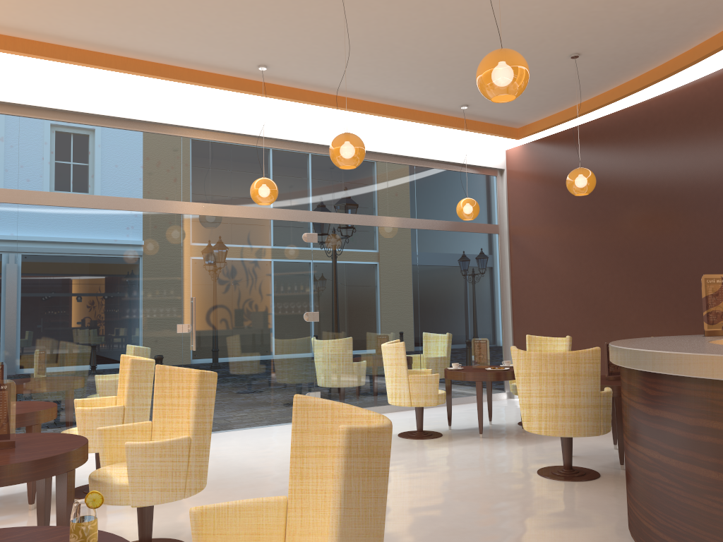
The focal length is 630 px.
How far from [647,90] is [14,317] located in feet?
24.3

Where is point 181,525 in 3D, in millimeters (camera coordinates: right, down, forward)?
(-1132, 1604, 3945)

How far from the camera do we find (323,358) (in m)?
7.90

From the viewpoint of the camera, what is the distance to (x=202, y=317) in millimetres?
7161

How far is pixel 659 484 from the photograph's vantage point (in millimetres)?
2915

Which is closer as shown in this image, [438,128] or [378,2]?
[378,2]

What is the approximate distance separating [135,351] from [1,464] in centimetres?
411

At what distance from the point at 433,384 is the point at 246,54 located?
390 cm

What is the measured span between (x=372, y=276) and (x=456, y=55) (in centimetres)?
306

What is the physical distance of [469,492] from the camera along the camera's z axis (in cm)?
453

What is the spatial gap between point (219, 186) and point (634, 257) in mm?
5077

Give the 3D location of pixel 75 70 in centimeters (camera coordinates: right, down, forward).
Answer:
(-294, -206, 642)

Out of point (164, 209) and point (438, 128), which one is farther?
point (438, 128)

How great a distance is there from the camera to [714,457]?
2.58m

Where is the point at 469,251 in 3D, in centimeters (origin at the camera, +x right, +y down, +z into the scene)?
(160, -29, 927)

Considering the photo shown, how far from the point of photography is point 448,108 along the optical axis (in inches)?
325

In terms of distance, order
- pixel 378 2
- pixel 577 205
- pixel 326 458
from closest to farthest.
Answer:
1. pixel 326 458
2. pixel 378 2
3. pixel 577 205

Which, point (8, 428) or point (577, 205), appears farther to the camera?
point (577, 205)

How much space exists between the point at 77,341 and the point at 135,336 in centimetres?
58

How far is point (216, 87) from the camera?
22.7ft

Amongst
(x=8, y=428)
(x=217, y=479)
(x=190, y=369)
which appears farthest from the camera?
(x=217, y=479)

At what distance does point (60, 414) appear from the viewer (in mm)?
6344

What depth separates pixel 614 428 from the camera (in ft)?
19.1
